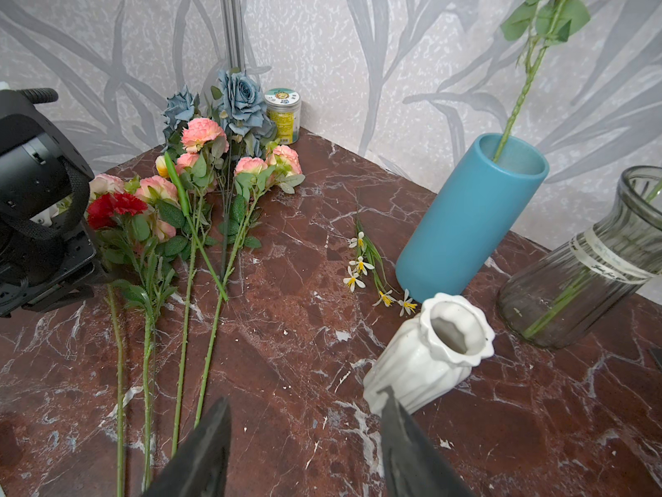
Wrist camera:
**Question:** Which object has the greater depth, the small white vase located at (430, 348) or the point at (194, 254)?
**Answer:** The point at (194, 254)

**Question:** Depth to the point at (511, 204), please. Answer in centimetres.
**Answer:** About 29.7 cm

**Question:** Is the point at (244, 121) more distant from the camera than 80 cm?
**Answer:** No

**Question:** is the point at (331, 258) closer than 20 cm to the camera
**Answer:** No

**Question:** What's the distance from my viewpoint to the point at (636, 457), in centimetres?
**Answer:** About 35.3 cm

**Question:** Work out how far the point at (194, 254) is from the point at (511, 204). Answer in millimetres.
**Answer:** About 411 mm

